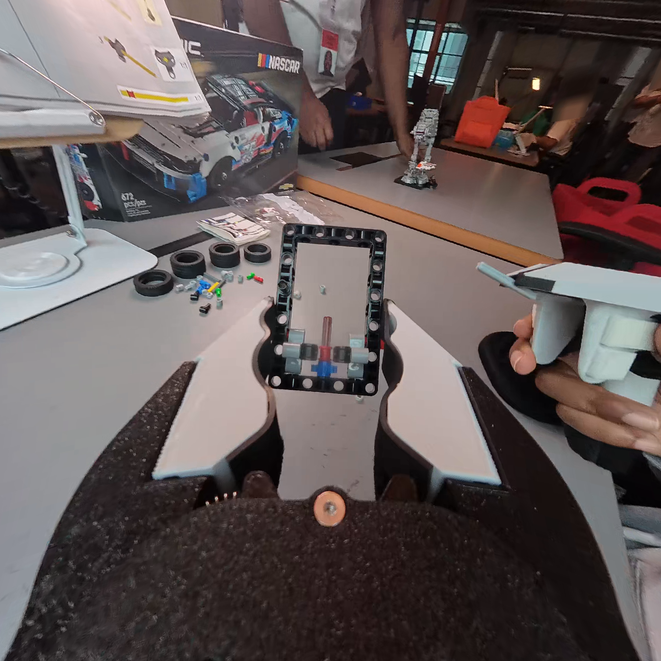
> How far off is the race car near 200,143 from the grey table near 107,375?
about 435mm
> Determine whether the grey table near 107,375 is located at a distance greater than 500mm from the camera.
no
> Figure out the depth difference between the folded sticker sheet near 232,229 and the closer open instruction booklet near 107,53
about 195mm
